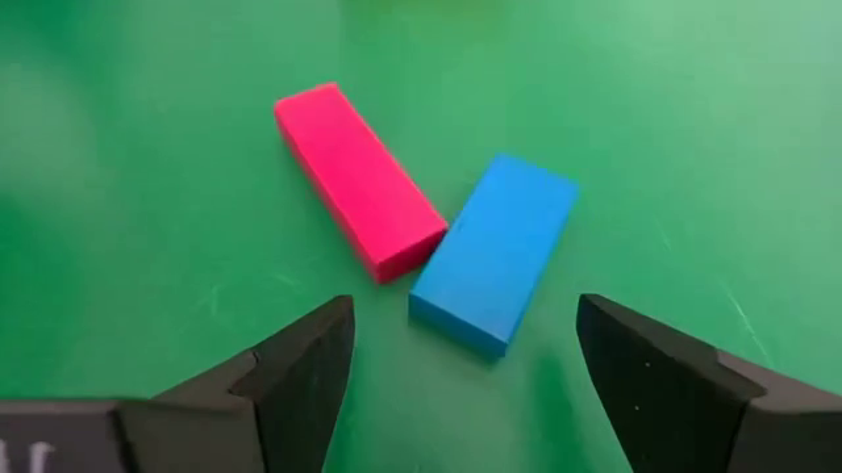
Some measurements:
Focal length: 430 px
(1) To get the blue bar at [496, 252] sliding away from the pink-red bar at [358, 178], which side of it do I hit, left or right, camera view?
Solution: Left.
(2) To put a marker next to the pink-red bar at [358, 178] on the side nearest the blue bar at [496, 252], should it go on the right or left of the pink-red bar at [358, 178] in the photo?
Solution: Right.
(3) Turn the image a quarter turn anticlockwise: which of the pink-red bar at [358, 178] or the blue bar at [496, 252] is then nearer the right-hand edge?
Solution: The blue bar.
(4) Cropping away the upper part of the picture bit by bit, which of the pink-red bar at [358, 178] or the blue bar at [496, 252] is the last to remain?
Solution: The blue bar.
